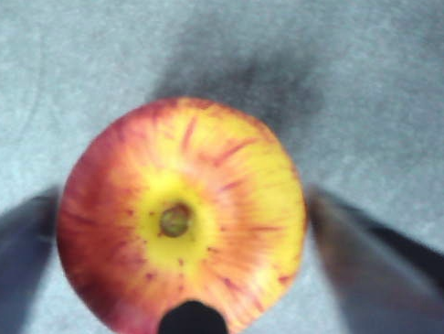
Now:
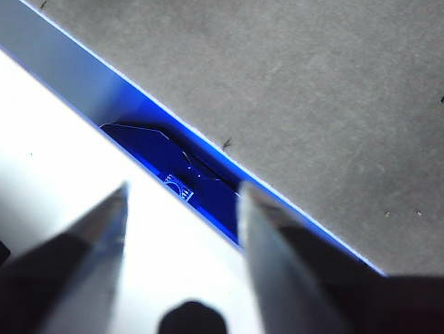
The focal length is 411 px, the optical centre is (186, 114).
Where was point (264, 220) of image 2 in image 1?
on the gripper
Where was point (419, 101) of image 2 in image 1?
out of view
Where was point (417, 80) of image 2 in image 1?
out of view
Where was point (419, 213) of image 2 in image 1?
out of view
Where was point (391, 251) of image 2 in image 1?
out of view
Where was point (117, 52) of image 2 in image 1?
out of view
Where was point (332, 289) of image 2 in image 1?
on the gripper
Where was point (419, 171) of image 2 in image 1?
out of view
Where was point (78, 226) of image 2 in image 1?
on the gripper
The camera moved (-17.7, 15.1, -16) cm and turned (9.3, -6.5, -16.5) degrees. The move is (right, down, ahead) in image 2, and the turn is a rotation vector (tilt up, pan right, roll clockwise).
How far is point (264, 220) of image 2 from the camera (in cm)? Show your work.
In image 1: it moves with the camera, so can't triangulate
Depth ≈ 10.8 cm
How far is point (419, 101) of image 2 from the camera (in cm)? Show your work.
In image 1: out of view, so can't triangulate
Depth ≈ 30.8 cm
